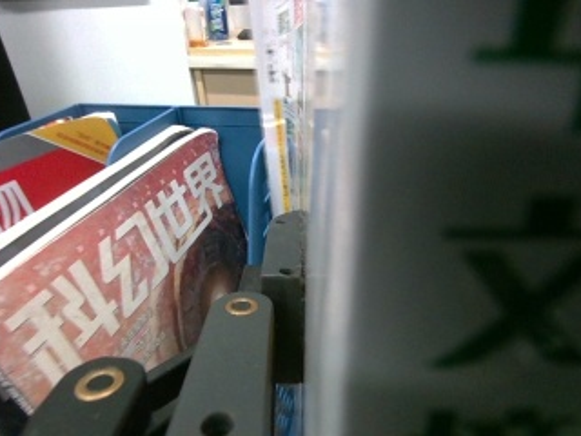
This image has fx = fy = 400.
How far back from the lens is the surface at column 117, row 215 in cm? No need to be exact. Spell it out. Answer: nineteen centimetres
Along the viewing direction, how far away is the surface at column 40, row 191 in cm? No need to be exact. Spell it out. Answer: twenty-five centimetres
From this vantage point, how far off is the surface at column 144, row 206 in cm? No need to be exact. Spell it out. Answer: twenty-one centimetres
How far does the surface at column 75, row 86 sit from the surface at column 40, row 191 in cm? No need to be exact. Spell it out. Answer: one hundred fifty-seven centimetres
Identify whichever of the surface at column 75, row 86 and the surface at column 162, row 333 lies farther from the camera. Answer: the surface at column 75, row 86
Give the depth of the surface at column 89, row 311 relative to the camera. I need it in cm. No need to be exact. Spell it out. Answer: seventeen centimetres
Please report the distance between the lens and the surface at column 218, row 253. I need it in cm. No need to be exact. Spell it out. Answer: twenty-seven centimetres
